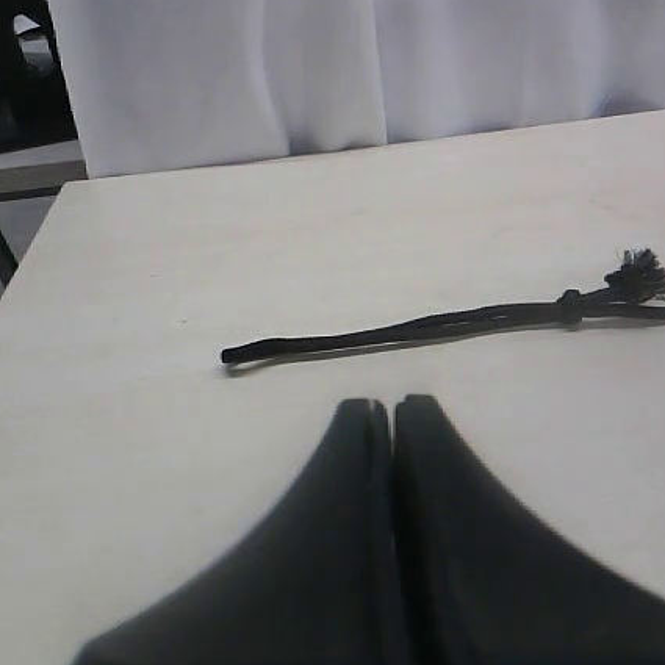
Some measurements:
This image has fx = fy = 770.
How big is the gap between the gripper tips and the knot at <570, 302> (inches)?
13.8 in
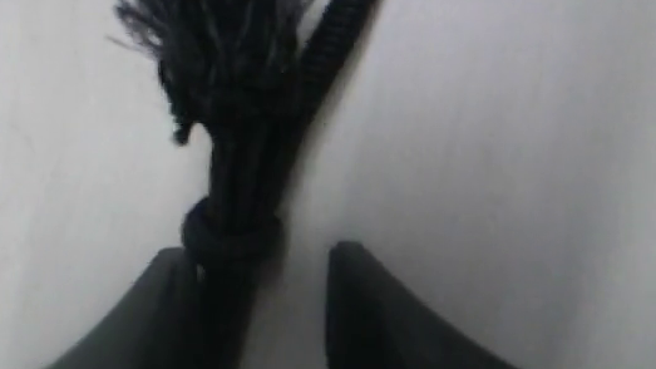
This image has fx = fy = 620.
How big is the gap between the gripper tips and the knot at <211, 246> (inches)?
0.8 in
